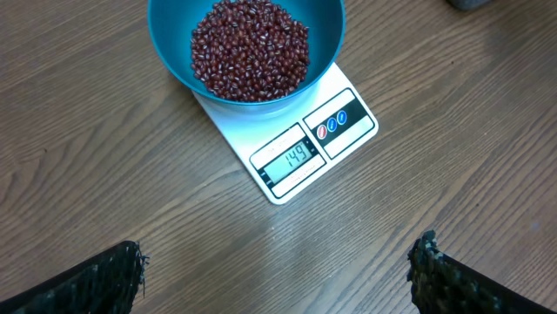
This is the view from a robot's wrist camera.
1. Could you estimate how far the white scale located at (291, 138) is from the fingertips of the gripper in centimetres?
About 21.7 centimetres.
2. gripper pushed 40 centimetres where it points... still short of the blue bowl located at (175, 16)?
No.
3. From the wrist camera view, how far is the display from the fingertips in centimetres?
About 21.5 centimetres.
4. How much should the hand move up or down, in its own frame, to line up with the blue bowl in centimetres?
Up 7.6 centimetres.
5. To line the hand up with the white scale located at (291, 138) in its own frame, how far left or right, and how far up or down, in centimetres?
Right 1.3 centimetres; down 4.3 centimetres.
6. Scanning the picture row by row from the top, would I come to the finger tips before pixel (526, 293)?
Yes.
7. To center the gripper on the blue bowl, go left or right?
Left.
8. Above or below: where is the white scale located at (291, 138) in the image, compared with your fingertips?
Above.
